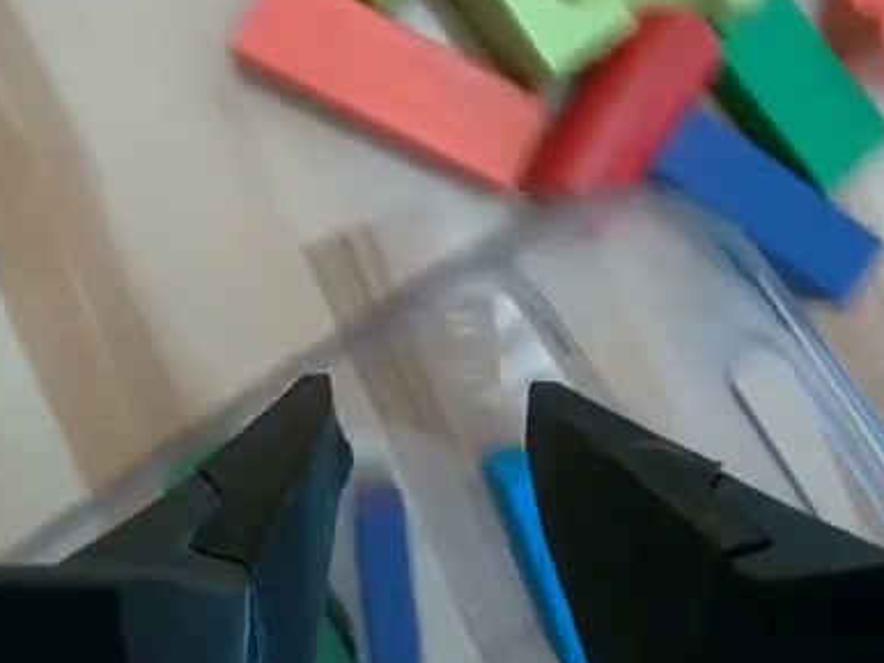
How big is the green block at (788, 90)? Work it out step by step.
Real size ≈ 5.8 cm
Opposite edges: (733, 21), (853, 171)
Apparent size = √((853 − 733)² + (171 − 21)²) = 192 px
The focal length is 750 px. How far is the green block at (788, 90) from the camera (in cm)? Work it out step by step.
Distance = focal length × real size ÷ apparent size = 750 × 5.8 ÷ 192 = 22.7 cm
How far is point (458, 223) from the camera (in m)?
0.23
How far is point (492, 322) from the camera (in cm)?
23.1
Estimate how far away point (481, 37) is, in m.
0.23
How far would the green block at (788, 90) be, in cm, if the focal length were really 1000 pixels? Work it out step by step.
Distance = focal length × real size ÷ apparent size = 1000 × 5.8 ÷ 192 = 30.2 cm
